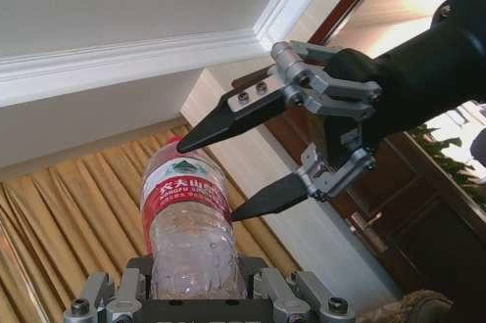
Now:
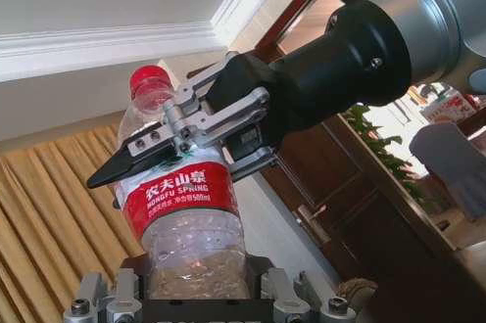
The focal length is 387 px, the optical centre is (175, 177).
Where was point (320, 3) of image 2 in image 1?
[368, 3]
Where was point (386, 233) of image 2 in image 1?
[449, 241]
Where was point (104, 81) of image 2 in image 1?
[149, 92]
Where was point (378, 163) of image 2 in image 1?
[437, 168]
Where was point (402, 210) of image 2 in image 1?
[465, 217]
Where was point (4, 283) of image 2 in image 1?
[57, 290]
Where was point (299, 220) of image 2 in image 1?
[352, 228]
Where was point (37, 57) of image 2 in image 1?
[87, 71]
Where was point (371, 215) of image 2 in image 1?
[432, 223]
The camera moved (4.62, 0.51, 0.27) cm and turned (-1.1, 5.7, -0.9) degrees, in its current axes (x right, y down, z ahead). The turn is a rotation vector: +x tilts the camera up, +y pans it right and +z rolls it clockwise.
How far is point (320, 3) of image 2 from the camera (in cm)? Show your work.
In image 1: (368, 3)
Lens distortion: small
Without the rotation = (368, 3) rotated by (1.1, -5.7, 0.9) degrees = (326, 4)
Parallax in x = 326 - 320 = 6 px, too small to triangulate
Estimated depth ~ 267.3 cm
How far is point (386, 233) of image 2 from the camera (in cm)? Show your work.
In image 1: (449, 241)
Lens distortion: small
Without the rotation = (449, 241) rotated by (1.1, -5.7, 0.9) degrees = (393, 233)
Parallax in x = 393 - 386 = 7 px, too small to triangulate
Estimated depth ~ 221.3 cm
